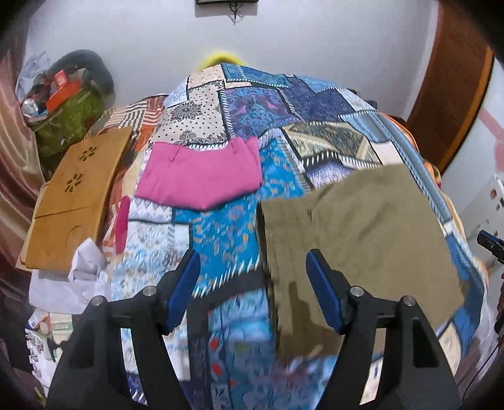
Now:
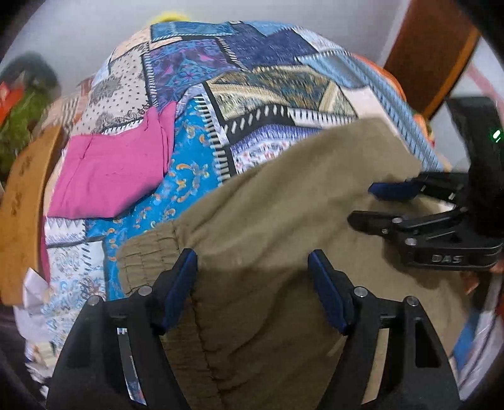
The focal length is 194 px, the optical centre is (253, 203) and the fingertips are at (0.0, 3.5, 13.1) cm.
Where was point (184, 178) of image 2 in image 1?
[276, 188]
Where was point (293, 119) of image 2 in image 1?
[342, 161]
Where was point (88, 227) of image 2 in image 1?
[175, 213]
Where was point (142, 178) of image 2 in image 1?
[238, 183]
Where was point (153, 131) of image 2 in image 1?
[245, 155]
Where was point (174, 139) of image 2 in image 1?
[260, 163]
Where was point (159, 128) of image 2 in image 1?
[250, 153]
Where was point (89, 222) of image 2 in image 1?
[176, 210]
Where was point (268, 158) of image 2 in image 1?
[332, 182]
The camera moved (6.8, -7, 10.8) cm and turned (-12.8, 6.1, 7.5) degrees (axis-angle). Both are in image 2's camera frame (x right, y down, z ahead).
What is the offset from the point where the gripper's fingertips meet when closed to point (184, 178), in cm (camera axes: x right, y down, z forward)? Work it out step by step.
In image 1: (276, 188)
Lens distortion: small
With the camera's turn undone = (276, 188) rotated by (12.8, -6.1, -7.5) degrees = (251, 142)
Shift in x = 251 - 184 = 67 px
Pixels from centre = 251 - 253 = -2 px
Depth = (focal length × move right - pixels from centre × move ahead) / shift = (194 × 6.8 - (-2) × 10.8) / 67 = (1319.2 - (-21.6)) / 67 = 1340.8 / 67 = 20.0 cm
Right of the camera ≈ -7.4 cm
Down from the camera ≈ -2.6 cm
Offset = (right, down, depth) - fingertips = (-7.4, -2.6, 20.0) - (0.0, 3.5, 13.1) = (-7.4, -6.1, 6.9) cm
Would the fingertips close on that exact spot? no
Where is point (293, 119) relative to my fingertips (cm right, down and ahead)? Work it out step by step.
In image 1: (342, 161)
Lens distortion: too large to triangulate
Estimated depth ≈ 20.7 cm
Right of the camera ≈ 4.7 cm
Down from the camera ≈ -9.7 cm
Offset = (right, down, depth) - fingertips = (4.7, -9.7, 20.7) - (0.0, 3.5, 13.1) = (4.7, -13.2, 7.6) cm
Would the fingertips close on that exact spot? no
